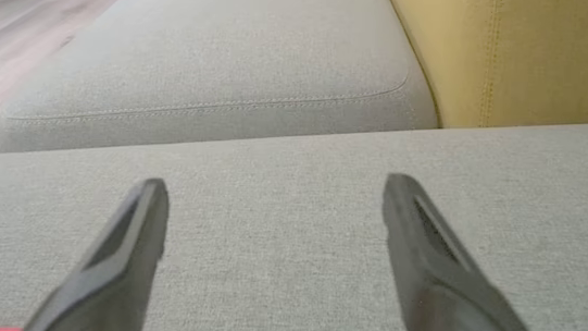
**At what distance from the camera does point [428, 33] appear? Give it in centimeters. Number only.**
68.4

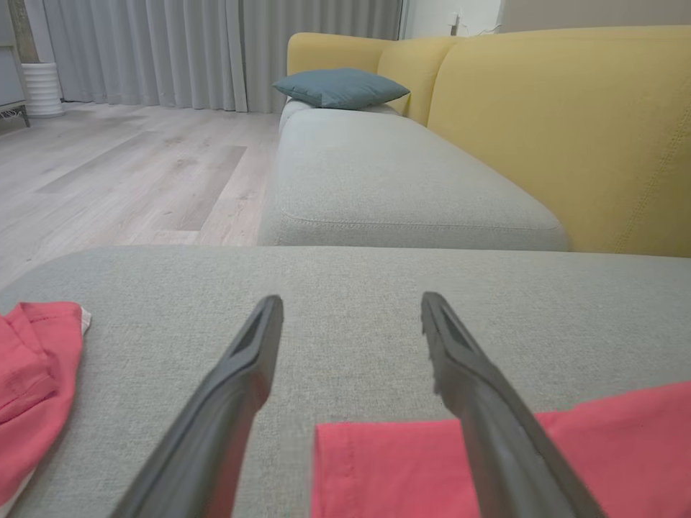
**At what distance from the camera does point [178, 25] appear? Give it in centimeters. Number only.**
305.5

